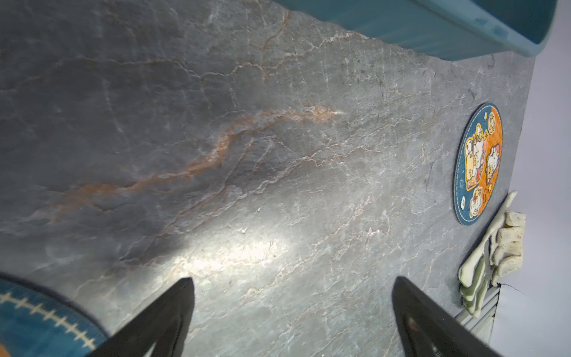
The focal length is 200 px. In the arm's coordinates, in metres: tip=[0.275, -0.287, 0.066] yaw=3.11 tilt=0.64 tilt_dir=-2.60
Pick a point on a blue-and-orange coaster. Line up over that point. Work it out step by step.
Blue-and-orange coaster: pixel (478, 159)
Going straight down, the gripper lands at: (249, 247)
Error right in the picture ≈ 0.364 m
Error up in the picture ≈ 0.044 m
Picture right, in the arm's axes = (cos(yaw), sin(yaw)) = (cos(3.11), sin(3.11)) = (-1.000, 0.032)
Picture up, in the arm's axes = (-sin(yaw), cos(yaw)) = (-0.032, -1.000)
Move = error right × picture right + error up × picture up = 0.364 × (-1.000, 0.032) + 0.044 × (-0.032, -1.000) = (-0.365, -0.032) m
Goal = tip + move = (0.275, -0.287) + (-0.365, -0.032) = (-0.090, -0.319) m
Length of the move = √((-0.365)² + (-0.032)²) = 0.366 m
Lined up to begin with (within 0.02 m)? 0.366 ≥ 0.02, so no
